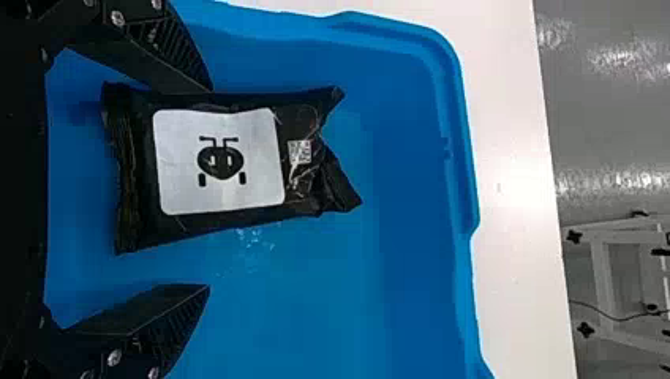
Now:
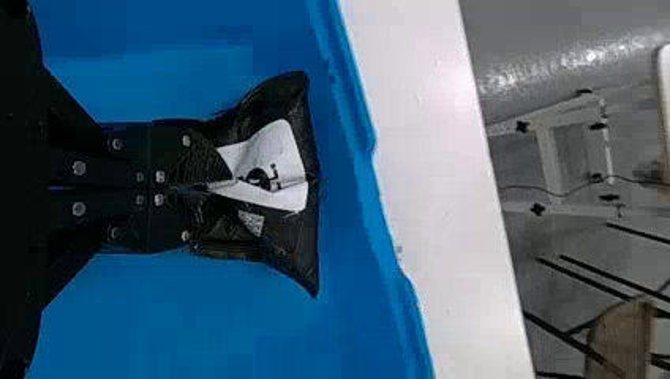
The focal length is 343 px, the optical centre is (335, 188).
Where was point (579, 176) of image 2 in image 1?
[630, 303]
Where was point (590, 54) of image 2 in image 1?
[646, 177]
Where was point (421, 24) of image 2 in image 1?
[510, 122]
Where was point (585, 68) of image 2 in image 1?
[640, 190]
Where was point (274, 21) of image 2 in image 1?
[395, 97]
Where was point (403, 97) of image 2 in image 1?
[487, 184]
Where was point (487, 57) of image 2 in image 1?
hidden
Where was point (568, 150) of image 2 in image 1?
[619, 272]
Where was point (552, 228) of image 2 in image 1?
[596, 355]
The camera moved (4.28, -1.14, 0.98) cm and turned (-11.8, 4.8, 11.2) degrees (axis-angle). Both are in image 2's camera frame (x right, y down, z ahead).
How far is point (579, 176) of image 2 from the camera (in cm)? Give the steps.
In image 1: (630, 303)
Lens distortion: small
Without the rotation = (630, 303) rotated by (11.8, -4.8, -11.2) degrees = (584, 174)
Shift in x = 584 − 579 = 5 px, too small to triangulate
Estimated depth ≈ 176.9 cm
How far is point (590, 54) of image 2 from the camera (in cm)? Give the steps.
In image 1: (646, 177)
Lens distortion: small
Without the rotation = (646, 177) rotated by (11.8, -4.8, -11.2) degrees = (595, 52)
Shift in x = 595 − 590 = 5 px, too small to triangulate
Estimated depth ≈ 190.3 cm
